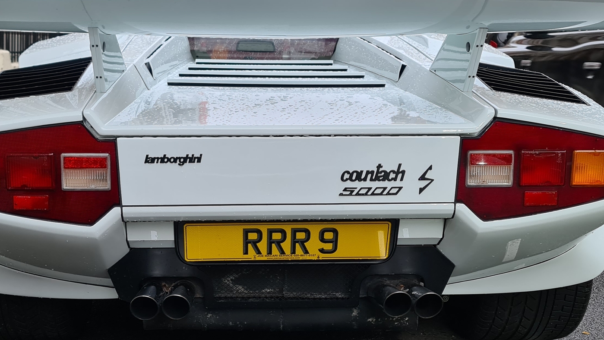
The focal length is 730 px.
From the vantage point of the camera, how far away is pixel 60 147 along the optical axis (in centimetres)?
191

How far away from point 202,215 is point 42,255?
50cm

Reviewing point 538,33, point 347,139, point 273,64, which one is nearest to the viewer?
point 347,139

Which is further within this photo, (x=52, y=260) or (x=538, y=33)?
(x=538, y=33)

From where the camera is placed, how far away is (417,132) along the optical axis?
6.49 ft

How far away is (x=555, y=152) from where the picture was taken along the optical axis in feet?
6.87

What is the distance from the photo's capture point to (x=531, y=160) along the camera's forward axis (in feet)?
6.81

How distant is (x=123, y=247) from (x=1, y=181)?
38cm

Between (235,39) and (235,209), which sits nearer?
(235,209)

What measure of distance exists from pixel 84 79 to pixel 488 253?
1.35 m

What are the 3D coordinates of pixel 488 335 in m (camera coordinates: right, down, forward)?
(0.67, 0.60, 2.68)

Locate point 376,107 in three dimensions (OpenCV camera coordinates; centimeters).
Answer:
(22, -19, 220)

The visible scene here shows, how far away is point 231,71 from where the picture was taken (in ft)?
8.97

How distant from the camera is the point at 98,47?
200 cm

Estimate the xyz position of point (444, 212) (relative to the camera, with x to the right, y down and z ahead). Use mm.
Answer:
(388, 116, 2020)

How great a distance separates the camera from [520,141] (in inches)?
81.0

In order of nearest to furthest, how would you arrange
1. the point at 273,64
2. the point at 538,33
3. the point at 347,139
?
1. the point at 347,139
2. the point at 273,64
3. the point at 538,33

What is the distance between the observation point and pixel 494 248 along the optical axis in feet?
6.95

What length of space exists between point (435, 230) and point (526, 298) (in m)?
0.70

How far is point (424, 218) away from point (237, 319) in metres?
0.62

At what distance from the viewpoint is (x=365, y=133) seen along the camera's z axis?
1.95 m

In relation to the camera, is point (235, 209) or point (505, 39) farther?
point (505, 39)

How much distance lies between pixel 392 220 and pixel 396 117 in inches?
11.4
